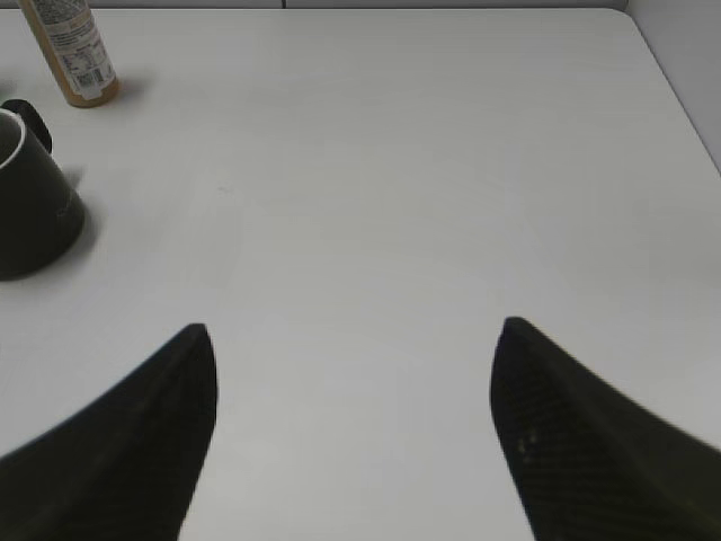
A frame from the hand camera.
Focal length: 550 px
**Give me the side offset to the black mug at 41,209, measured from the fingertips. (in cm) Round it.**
left by 21

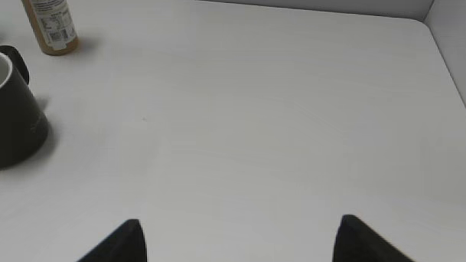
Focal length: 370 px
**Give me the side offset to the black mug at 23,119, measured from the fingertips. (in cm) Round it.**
left by 21

